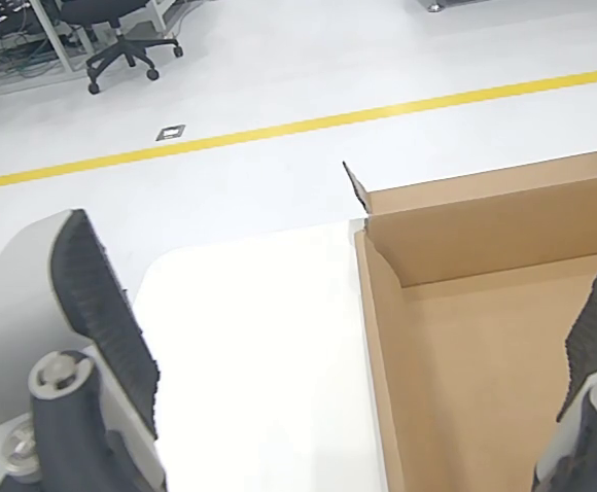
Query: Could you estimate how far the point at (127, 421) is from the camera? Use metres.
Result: 0.09 meters
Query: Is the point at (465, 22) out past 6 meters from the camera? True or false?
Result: false
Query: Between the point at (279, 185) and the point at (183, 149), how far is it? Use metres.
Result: 0.61 meters
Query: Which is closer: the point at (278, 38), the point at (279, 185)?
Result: the point at (279, 185)
